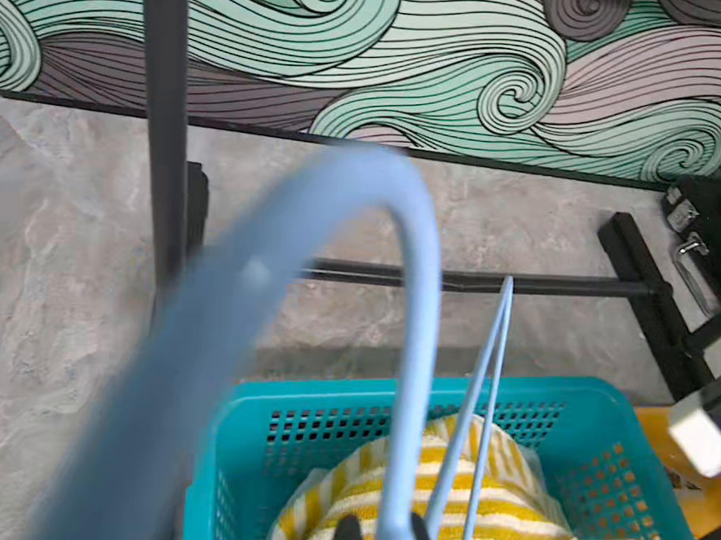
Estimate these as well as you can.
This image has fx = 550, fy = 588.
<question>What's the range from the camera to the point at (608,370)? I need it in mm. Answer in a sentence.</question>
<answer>From where the picture was taken, the point at (608,370) is about 618 millimetres away.</answer>
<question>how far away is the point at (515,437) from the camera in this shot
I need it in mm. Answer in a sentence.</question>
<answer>Along the camera's viewing axis, the point at (515,437) is 491 millimetres out.</answer>
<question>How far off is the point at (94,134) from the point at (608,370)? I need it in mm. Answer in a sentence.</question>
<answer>A straight line from the point at (608,370) to the point at (94,134) would be 631 millimetres long.</answer>
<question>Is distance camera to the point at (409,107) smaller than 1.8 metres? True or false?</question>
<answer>True</answer>
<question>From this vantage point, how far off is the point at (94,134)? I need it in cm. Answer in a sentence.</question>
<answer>The range from the camera to the point at (94,134) is 62 centimetres.</answer>
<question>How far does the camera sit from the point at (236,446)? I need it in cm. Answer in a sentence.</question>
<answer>The point at (236,446) has a depth from the camera of 41 centimetres.</answer>
